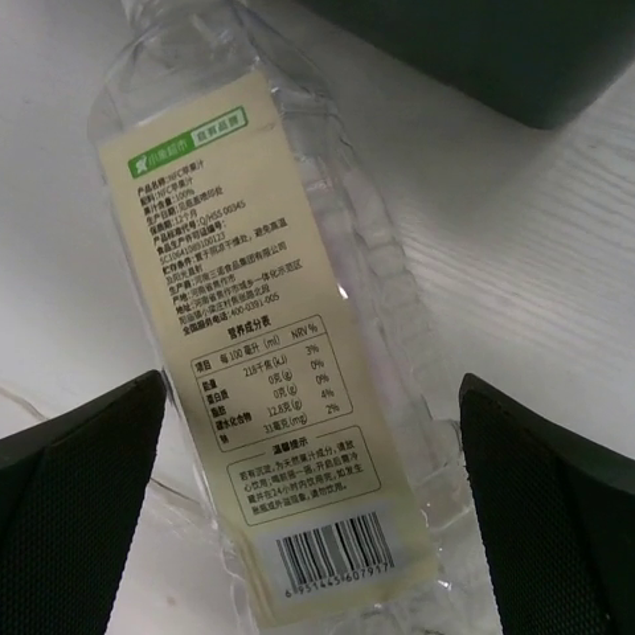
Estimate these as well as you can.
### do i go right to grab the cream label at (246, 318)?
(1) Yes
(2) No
(2)

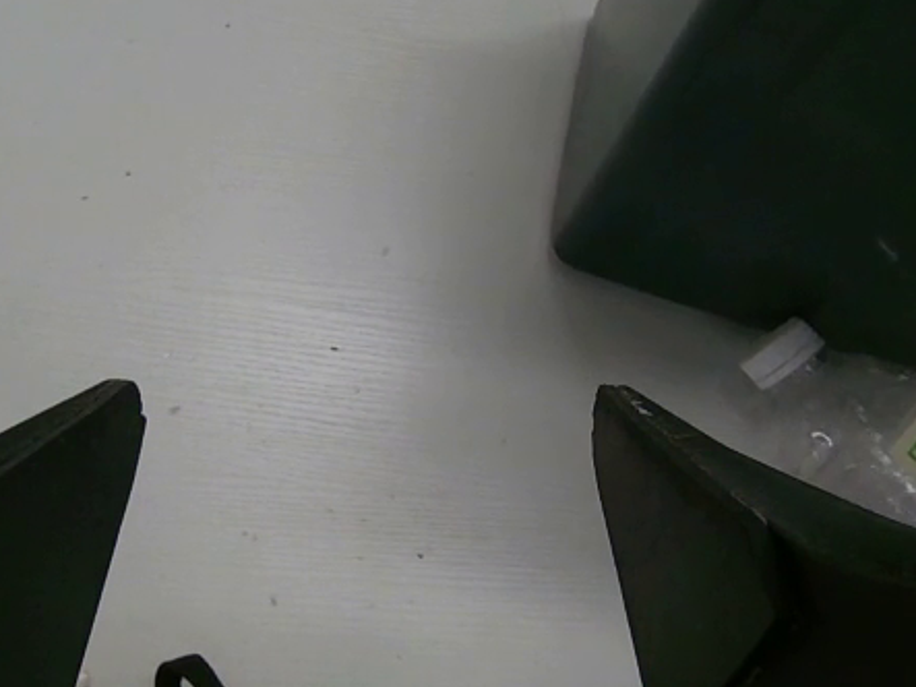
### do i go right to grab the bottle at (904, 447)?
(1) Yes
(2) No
(1)

